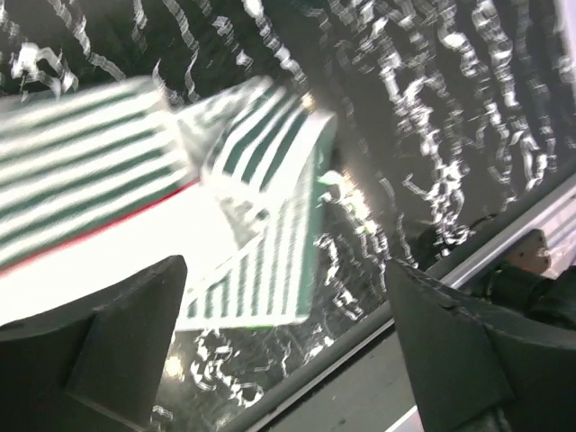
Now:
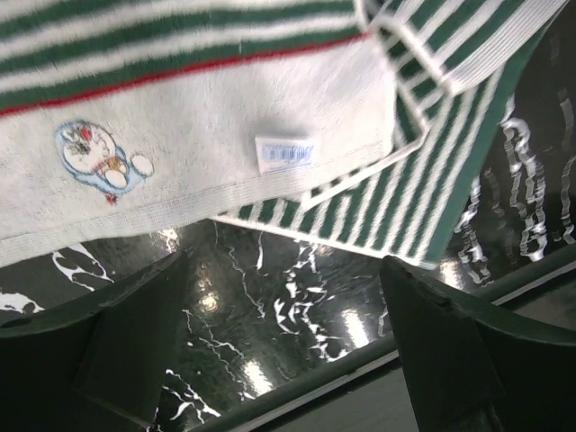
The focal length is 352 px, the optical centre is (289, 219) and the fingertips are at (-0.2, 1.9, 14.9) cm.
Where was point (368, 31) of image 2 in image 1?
[194, 180]
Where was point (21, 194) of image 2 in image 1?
out of view
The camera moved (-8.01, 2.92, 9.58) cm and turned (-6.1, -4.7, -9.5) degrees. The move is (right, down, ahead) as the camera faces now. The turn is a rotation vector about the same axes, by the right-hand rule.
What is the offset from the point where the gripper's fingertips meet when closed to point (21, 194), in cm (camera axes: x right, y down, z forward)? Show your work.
Same point in image 1: out of view, so can't triangulate
Depth by eye ≈ 20.6 cm
Right of the camera ≈ -15.9 cm
Down from the camera ≈ -1.5 cm
Offset = (right, down, depth) − fingertips = (-15.9, -1.5, 20.6) − (-0.2, 1.9, 14.9) = (-15.7, -3.4, 5.7) cm
Between the fingers? no
